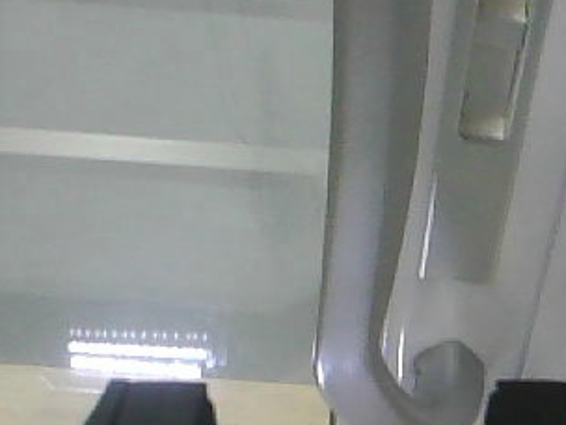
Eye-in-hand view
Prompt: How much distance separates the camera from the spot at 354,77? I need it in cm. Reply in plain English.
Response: That's 23.9 centimetres.

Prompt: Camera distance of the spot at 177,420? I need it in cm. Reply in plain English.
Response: Maybe 10.1 centimetres.

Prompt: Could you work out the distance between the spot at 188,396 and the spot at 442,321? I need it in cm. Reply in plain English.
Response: It comes to 25.2 centimetres.

